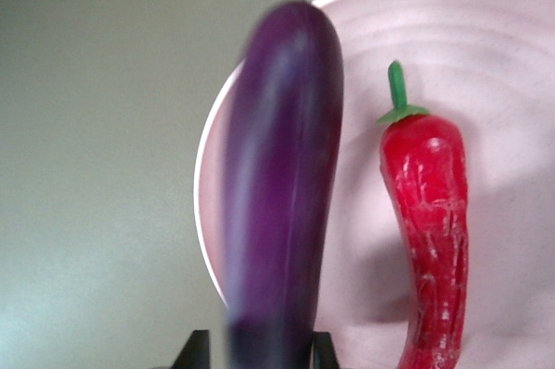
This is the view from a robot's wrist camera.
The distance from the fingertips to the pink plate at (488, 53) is 15 centimeters.
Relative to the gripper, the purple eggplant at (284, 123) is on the right.
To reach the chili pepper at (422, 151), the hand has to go right.
